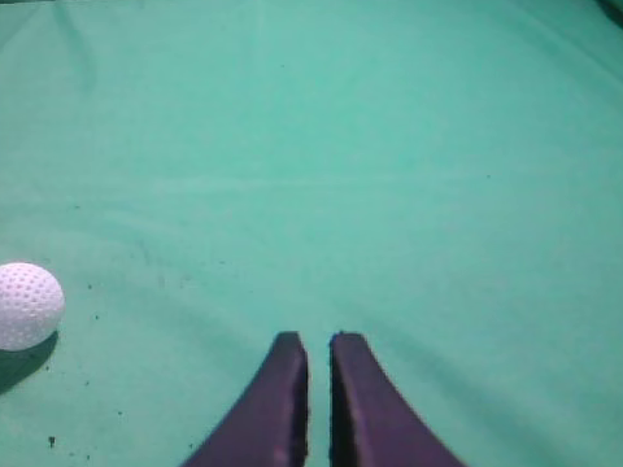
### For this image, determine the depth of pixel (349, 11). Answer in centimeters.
That's 59.3 centimeters.

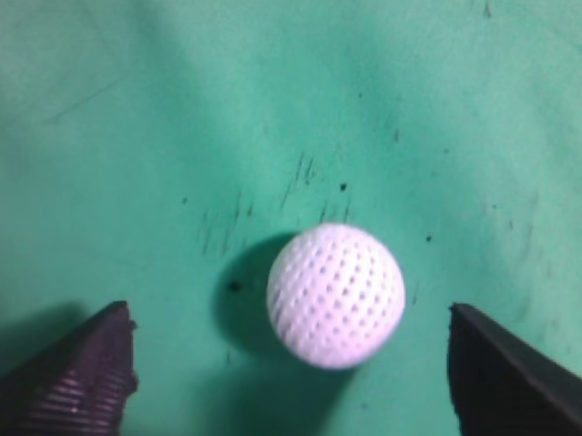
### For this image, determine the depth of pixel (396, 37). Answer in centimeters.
That's 16.2 centimeters.

